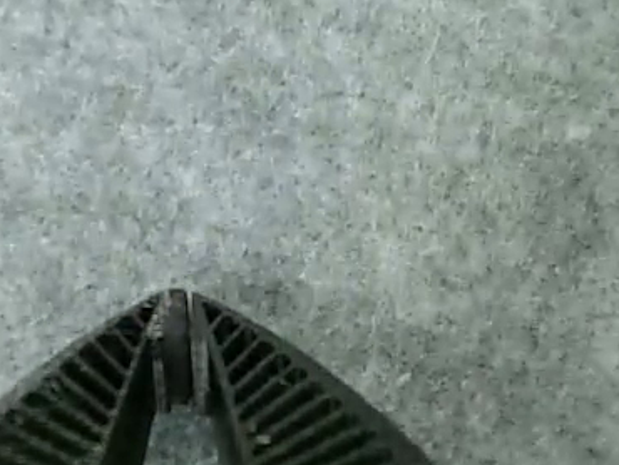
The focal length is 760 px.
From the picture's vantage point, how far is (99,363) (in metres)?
0.111

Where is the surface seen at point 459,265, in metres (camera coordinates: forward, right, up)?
(0.156, 0.029, -0.006)

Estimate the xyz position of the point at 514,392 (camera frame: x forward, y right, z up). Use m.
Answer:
(0.157, 0.039, -0.031)

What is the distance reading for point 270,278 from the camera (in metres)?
0.151

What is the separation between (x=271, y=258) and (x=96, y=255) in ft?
0.114

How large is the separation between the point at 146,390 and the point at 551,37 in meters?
0.107

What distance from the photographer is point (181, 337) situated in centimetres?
12.1

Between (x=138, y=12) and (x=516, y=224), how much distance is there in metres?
0.087

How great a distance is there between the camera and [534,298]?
0.158 meters

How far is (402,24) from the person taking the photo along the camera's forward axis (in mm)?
156

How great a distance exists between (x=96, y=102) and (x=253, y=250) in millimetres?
43

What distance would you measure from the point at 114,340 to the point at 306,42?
0.239 ft

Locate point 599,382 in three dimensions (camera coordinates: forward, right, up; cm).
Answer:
(15.9, 5.6, -2.9)

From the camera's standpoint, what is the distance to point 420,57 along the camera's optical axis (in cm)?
15.6

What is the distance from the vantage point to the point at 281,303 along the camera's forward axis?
0.498 ft

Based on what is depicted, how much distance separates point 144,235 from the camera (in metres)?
0.148

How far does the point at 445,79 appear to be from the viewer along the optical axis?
6.16 inches
